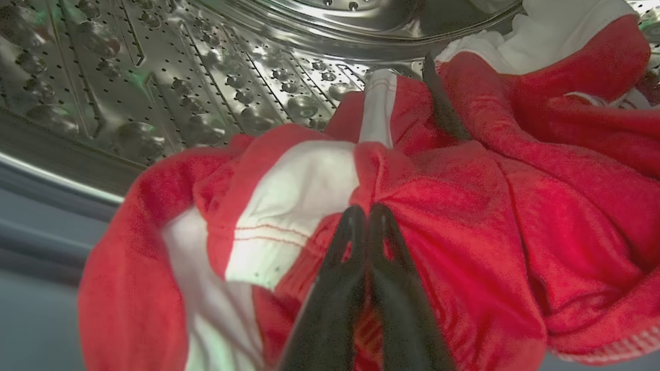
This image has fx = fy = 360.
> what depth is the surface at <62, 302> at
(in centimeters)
13.1 cm.
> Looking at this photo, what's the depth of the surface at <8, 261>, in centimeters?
12.5 cm.
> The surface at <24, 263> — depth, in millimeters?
129 mm.
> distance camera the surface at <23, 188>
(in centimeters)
14.0 cm.
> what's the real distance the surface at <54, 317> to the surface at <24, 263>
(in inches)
0.9 in.
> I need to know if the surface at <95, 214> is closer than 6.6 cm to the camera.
No.
